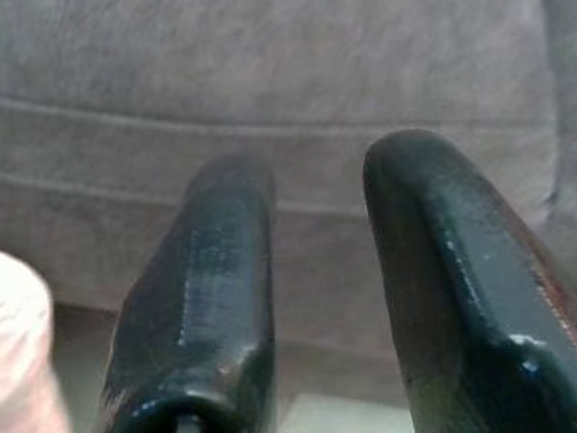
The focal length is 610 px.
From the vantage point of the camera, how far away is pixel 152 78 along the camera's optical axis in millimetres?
248

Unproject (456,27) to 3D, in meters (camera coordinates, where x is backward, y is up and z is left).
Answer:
(-0.282, 0.087, -0.076)

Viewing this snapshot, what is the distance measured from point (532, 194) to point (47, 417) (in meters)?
0.283

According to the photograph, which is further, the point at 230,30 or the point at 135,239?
the point at 135,239

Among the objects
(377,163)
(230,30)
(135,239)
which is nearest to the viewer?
(377,163)

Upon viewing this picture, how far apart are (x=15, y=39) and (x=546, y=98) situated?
0.238m

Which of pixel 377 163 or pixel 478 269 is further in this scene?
pixel 377 163

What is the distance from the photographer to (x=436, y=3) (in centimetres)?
28.2

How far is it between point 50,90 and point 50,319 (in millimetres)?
113

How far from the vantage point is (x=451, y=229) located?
0.225 ft

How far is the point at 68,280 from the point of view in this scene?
0.316 metres

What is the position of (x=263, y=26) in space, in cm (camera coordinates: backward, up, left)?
(-25.4, 8.1, 1.1)

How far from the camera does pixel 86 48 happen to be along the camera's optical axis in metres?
0.240

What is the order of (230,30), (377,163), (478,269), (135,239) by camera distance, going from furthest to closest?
(135,239) → (230,30) → (377,163) → (478,269)

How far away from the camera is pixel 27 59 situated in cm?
23.8

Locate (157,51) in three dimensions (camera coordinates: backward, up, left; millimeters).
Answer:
(-245, 68, 55)

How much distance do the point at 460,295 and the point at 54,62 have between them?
0.221m

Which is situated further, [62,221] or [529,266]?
[62,221]

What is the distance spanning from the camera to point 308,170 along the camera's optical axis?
0.272m

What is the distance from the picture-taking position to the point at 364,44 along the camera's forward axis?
0.265m

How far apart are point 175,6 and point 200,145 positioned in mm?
59

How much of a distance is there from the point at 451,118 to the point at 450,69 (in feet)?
0.072

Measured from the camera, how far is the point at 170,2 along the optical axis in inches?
9.65
